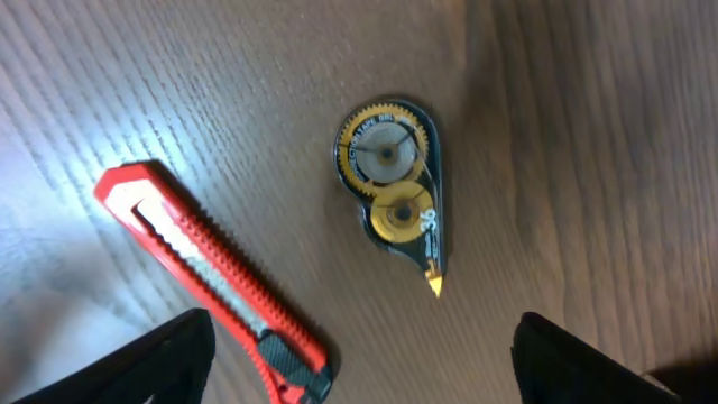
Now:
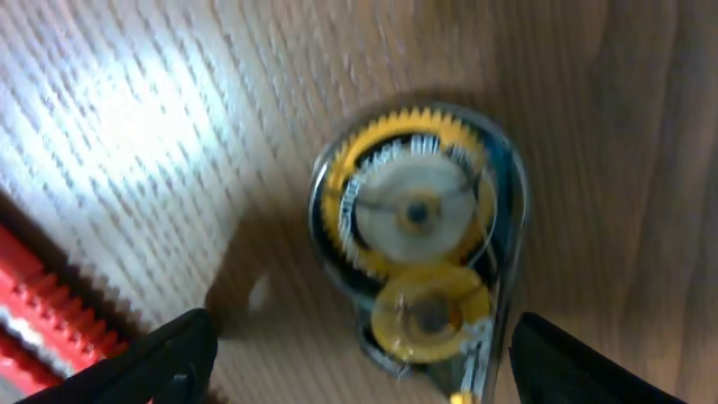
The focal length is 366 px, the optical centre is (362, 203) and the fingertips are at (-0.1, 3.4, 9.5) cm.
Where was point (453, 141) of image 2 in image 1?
[399, 115]
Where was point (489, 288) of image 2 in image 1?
[430, 192]
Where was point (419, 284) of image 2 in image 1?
[392, 193]
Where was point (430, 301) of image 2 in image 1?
[400, 202]
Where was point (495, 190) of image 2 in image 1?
[422, 135]
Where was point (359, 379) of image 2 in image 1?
[368, 267]
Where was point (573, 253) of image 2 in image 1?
[478, 175]
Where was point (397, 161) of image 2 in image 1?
[374, 127]
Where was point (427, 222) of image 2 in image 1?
[392, 157]
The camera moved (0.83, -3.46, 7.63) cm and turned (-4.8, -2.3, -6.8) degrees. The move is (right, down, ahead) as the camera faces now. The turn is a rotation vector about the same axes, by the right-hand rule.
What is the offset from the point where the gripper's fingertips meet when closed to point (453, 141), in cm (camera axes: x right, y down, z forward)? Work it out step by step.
Same point in image 1: (399, 115)
Lens distortion: small
Corrected for the turn = (399, 115) rotated by (4.8, 2.3, 6.8) degrees = (427, 87)
Shift in y = 87 - 141 = -54 px
Pixels from centre = 87 - 203 = -116 px
Depth = (focal length * move down - pixels from centre * move ahead) / shift = (366 * (-3.46) - (-116) * 7.63) / (-54) = (-1266.36 - (-885.08)) / (-54) = -381.28 / (-54) = 7.1 cm
Right of the camera = (x - centre x) * depth / focal length = (453 - 362) * 7.1 / 366 = 1.8 cm
Down from the camera = (y - centre y) * depth / focal length = (141 - 203) * 7.1 / 366 = -1.2 cm
Offset = (right, down, depth) - fingertips = (1.8, -1.2, 7.1) - (-0.1, 3.4, 9.5) = (1.9, -4.6, -2.4) cm
Between the fingers? no
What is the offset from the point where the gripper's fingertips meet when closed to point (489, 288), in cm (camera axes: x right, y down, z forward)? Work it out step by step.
Same point in image 1: (430, 192)
Lens distortion: small
Corrected for the turn = (430, 192) rotated by (4.8, 2.3, 6.8) degrees = (448, 170)
Shift in y = 170 - 288 = -118 px
Pixels from centre = 170 - 203 = -33 px
Depth = (focal length * move down - pixels from centre * move ahead) / shift = (366 * (-3.46) - (-33) * 7.63) / (-118) = (-1266.36 - (-251.79)) / (-118) = -1014.57 / (-118) = 8.6 cm
Right of the camera = (x - centre x) * depth / focal length = (489 - 362) * 8.6 / 366 = 3.0 cm
Down from the camera = (y - centre y) * depth / focal length = (288 - 203) * 8.6 / 366 = 2.0 cm
Offset = (right, down, depth) - fingertips = (3.0, 2.0, 8.6) - (-0.1, 3.4, 9.5) = (3.1, -1.4, -0.9) cm
Between the fingers? maybe
